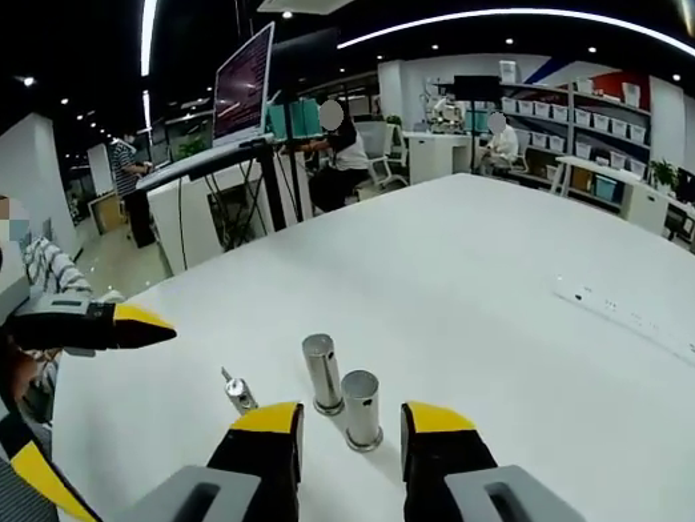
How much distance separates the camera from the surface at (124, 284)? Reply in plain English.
It's roughly 6.6ft from the lens.

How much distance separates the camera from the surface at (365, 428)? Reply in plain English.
It's roughly 0.5ft from the lens.

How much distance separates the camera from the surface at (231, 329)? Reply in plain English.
It's roughly 0.9ft from the lens.

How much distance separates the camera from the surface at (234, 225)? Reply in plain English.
It's roughly 7.8ft from the lens.

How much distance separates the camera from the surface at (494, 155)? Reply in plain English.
It's roughly 11.1ft from the lens.

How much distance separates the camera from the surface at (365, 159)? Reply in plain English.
It's roughly 7.5ft from the lens.

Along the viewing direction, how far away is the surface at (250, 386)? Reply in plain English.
Somewhere near 0.7ft.

